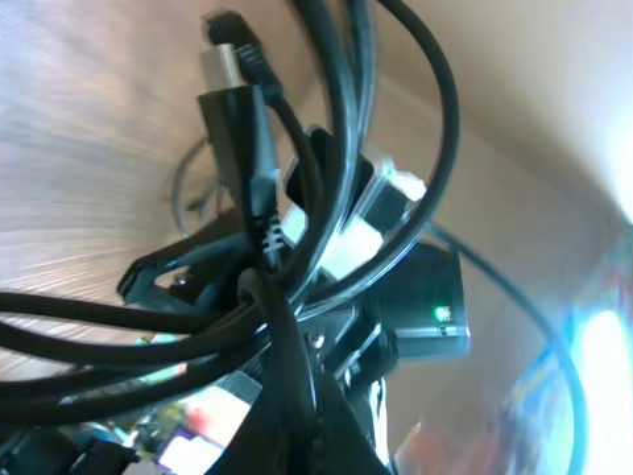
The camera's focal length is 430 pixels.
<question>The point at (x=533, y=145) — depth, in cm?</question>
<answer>About 82.2 centimetres.</answer>
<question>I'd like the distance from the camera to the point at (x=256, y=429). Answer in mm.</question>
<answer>I'd say 65 millimetres.</answer>
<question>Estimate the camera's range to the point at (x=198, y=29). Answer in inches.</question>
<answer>Close to 14.0 inches.</answer>
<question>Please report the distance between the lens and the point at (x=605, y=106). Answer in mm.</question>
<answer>599 millimetres.</answer>
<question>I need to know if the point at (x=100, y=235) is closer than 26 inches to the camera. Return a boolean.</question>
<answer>True</answer>
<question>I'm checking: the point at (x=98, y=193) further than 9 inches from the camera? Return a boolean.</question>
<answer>True</answer>
